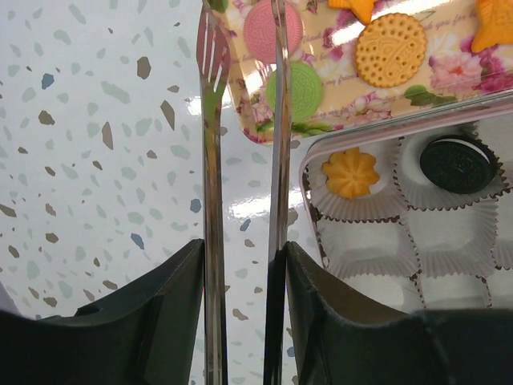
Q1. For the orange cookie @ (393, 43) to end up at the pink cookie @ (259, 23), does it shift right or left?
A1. left

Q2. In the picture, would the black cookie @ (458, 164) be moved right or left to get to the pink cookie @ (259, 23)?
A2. left

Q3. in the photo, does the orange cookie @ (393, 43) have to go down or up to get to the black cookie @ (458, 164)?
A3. down

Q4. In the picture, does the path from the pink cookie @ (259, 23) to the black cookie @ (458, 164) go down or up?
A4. down

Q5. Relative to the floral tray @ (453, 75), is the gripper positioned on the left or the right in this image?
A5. left

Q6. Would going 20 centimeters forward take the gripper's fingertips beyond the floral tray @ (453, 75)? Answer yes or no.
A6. yes

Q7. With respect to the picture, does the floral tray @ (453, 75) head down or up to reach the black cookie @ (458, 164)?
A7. down

